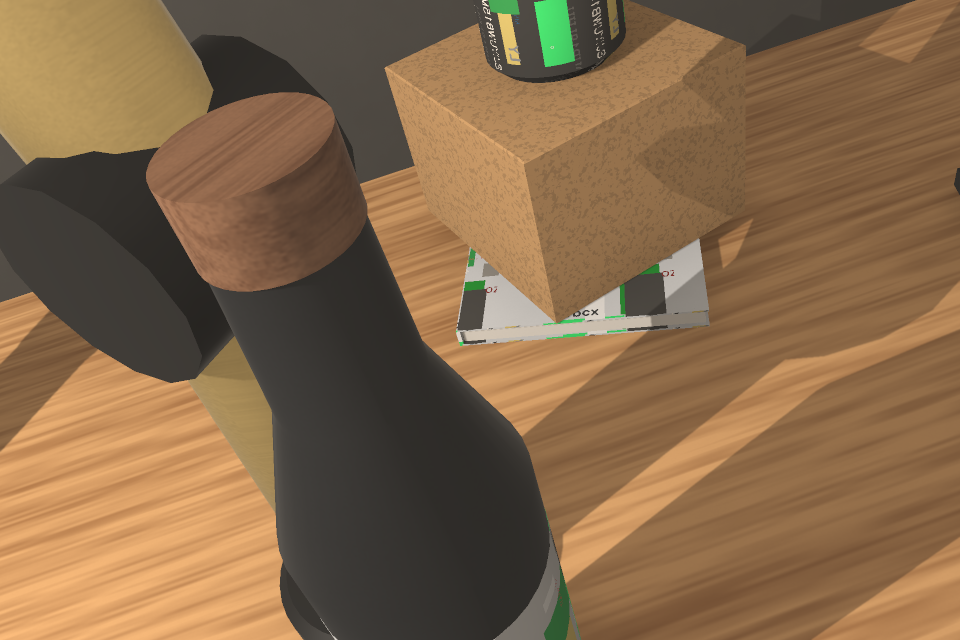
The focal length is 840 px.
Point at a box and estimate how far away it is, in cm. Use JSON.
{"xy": [580, 155], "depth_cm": 35.6}
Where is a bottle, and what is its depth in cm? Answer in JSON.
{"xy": [358, 393], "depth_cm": 14.8}
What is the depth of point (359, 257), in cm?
13.7
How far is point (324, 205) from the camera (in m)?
0.126
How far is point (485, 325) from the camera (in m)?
0.414
